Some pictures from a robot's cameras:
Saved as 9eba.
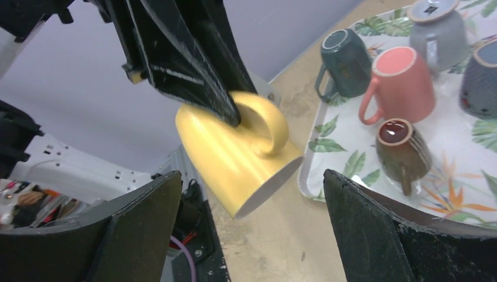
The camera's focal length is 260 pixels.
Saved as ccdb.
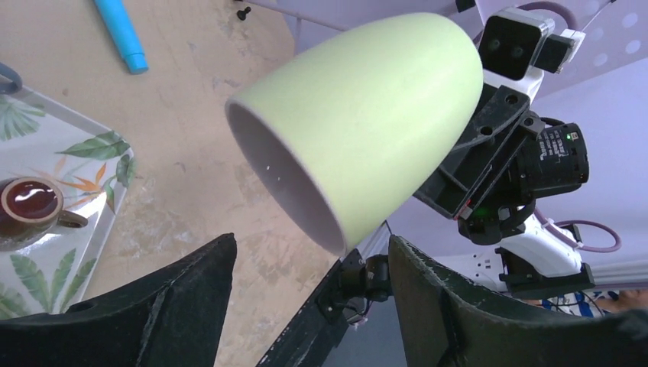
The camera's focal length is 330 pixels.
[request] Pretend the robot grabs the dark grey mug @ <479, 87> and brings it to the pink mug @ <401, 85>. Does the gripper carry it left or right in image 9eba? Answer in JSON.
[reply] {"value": "left"}
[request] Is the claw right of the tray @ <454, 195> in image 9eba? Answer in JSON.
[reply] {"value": false}
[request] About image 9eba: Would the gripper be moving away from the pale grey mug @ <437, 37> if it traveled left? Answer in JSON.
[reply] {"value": true}
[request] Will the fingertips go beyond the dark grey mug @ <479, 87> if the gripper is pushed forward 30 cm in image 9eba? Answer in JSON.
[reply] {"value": true}
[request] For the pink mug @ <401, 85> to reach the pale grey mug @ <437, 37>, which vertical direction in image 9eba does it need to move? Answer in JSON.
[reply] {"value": "up"}
